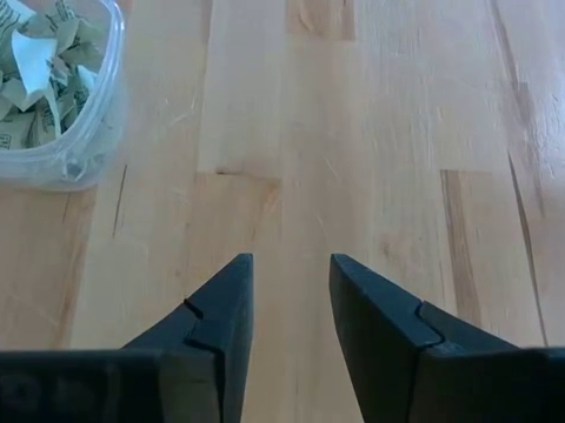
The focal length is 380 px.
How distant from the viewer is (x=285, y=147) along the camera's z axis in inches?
8.04

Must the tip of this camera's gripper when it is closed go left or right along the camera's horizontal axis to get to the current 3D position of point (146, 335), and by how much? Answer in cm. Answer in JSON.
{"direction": "left", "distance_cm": 2.8}

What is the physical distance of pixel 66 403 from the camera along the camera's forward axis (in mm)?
36

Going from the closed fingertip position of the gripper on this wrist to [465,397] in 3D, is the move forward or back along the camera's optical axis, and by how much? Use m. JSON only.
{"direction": "back", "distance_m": 0.060}

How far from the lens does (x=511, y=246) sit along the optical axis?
0.680ft

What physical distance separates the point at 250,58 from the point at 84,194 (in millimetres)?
117

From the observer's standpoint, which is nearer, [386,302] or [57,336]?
[386,302]

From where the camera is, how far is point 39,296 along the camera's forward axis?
161 mm

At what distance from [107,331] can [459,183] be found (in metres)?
0.192

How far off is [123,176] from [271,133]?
0.259 feet

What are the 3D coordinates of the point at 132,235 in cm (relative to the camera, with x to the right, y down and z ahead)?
(-7.0, 1.1, 17.6)

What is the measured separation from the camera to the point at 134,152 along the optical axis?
0.622 feet

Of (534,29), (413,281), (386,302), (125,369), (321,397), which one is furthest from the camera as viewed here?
(534,29)

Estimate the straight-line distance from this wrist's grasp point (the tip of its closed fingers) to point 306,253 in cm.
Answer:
7.8

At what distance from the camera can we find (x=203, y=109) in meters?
0.203

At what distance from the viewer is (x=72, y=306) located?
0.162 meters

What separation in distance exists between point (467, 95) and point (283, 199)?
0.134 metres

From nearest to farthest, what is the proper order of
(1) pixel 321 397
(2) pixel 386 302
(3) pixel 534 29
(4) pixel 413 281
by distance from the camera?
(2) pixel 386 302 → (1) pixel 321 397 → (4) pixel 413 281 → (3) pixel 534 29

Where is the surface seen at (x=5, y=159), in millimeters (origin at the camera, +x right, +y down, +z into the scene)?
(-92, -17, 122)

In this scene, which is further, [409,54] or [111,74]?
[409,54]

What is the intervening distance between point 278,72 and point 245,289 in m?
0.165

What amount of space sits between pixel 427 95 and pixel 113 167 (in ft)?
0.593

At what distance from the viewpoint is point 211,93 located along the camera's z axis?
207 mm

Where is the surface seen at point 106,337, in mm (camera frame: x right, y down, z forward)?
(-76, 54, 161)

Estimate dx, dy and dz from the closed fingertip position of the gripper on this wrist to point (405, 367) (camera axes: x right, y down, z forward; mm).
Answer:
(16, 7, -45)

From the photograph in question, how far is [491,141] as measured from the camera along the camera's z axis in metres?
0.227

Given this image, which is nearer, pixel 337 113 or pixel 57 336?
pixel 57 336
